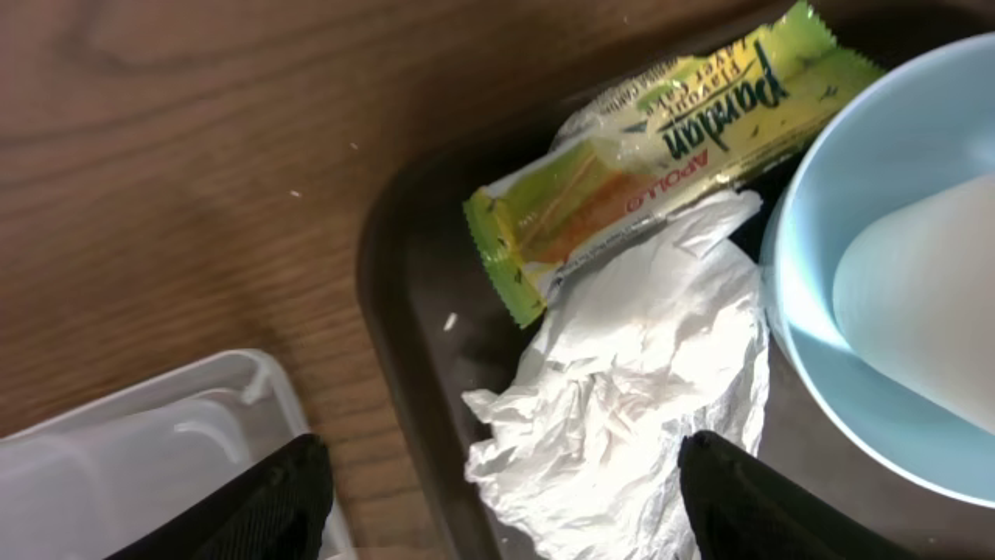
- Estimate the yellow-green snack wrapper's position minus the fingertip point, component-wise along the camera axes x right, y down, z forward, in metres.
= [0.067, -0.087, 0.076]
